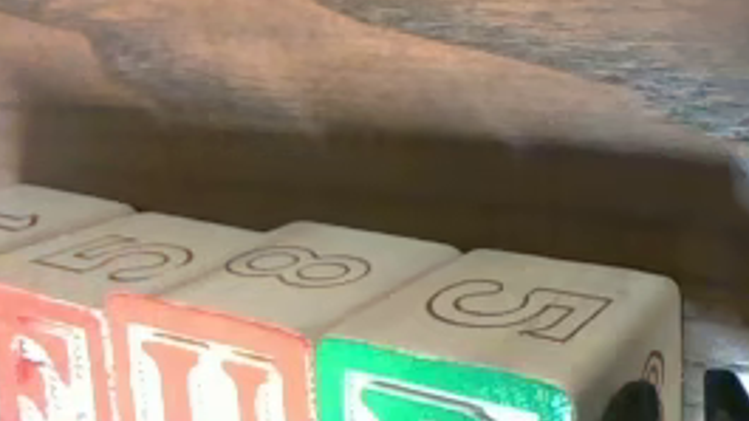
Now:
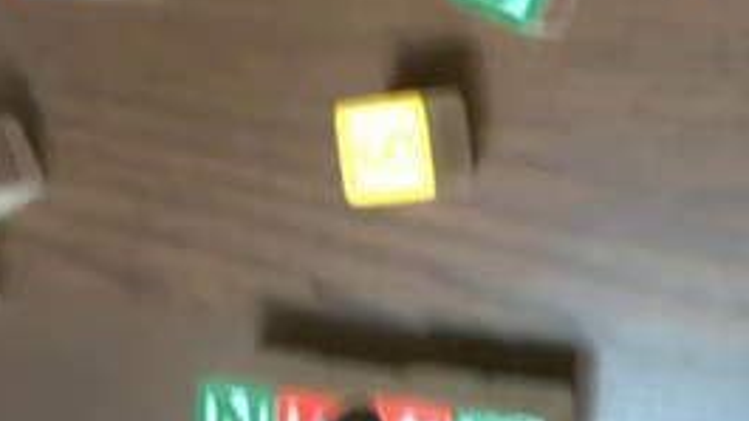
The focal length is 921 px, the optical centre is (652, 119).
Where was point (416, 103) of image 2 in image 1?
out of view
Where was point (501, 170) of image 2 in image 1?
out of view
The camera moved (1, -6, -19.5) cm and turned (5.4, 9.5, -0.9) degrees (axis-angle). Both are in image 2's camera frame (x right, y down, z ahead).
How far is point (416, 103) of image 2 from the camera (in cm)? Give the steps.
Same point in image 1: out of view, so can't triangulate
Estimated depth ≈ 27.4 cm
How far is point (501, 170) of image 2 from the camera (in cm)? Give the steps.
Same point in image 1: out of view, so can't triangulate
Estimated depth ≈ 30.2 cm
